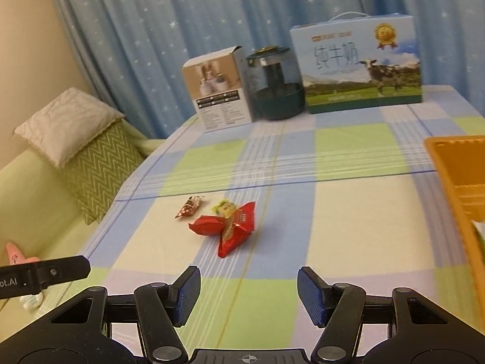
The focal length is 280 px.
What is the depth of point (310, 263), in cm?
31.0
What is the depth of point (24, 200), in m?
1.004
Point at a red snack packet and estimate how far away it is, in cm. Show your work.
Location: (240, 224)
Opposite edges: (217, 252), (254, 208)
Size in pixels = √((254 − 217)² + (252 − 208)²) = 57 px
Actual size ≈ 7.4 cm
Depth = focal length × actual size / size in pixels = 280 × 7.4 / 57 = 36.4 cm
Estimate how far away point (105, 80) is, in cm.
133.5
